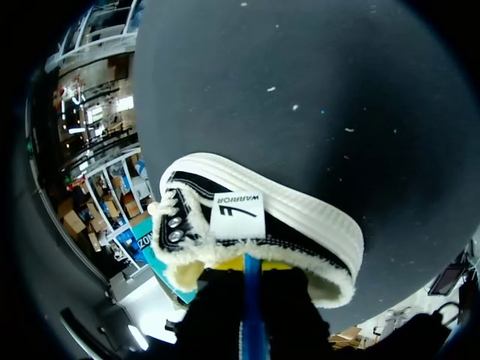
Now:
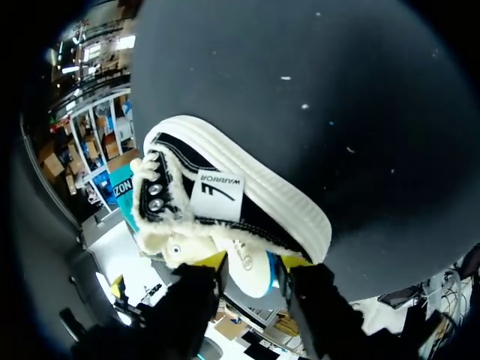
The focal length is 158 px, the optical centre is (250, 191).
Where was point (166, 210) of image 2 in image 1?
[186, 239]
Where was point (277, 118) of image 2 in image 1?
[280, 130]
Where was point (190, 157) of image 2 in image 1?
[206, 187]
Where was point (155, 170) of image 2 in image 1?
[174, 206]
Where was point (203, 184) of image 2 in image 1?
[221, 207]
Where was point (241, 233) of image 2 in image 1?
[269, 249]
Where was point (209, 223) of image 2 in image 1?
[233, 244]
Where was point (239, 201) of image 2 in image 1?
[261, 216]
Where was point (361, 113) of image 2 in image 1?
[350, 93]
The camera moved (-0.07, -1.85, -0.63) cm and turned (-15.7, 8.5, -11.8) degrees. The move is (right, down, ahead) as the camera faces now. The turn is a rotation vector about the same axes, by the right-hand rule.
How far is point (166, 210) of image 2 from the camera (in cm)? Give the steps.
Match in image 1: (186, 239)
Lens distortion: too large to triangulate
Depth ≈ 9.6 cm
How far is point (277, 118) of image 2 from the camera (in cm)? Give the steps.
Match in image 1: (280, 130)
Lens distortion: too large to triangulate
Depth ≈ 10.5 cm
